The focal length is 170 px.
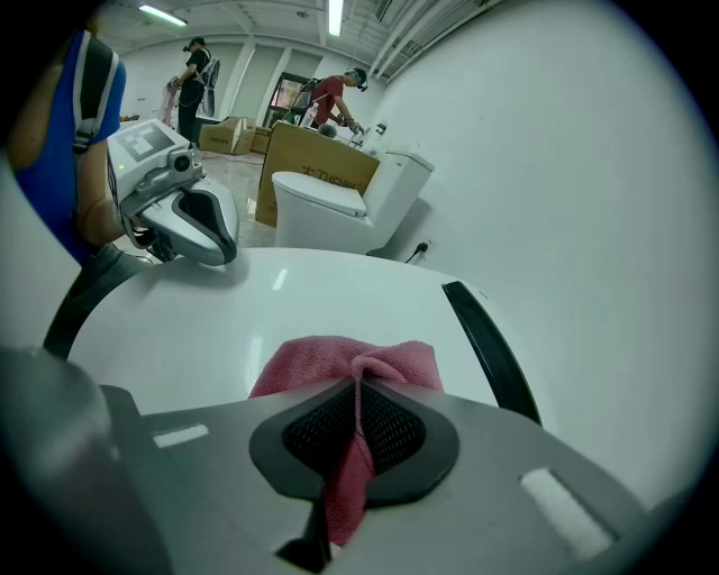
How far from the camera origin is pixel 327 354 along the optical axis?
121mm

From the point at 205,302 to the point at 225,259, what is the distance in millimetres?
44

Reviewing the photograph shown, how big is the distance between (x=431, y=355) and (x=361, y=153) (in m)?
1.07

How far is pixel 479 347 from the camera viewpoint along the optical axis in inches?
7.23

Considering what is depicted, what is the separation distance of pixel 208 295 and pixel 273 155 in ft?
3.37

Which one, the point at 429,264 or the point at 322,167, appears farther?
the point at 322,167

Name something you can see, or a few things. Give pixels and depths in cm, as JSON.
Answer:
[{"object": "pink cloth", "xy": [319, 365], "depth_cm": 11.7}]

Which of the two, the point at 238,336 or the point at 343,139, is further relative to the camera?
the point at 343,139

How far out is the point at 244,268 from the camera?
6.54 inches

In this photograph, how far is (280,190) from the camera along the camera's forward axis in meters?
0.57

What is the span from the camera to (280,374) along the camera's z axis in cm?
11.0

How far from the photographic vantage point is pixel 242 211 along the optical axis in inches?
40.06

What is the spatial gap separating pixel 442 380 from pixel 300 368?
0.432 ft

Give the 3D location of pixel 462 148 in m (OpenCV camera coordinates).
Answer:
(0.454, -0.618, 0.542)

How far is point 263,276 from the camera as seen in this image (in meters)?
0.17

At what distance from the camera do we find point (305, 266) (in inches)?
7.94

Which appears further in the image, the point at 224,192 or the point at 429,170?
the point at 429,170

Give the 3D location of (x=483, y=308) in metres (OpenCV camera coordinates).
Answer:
(0.194, 0.028, 0.227)
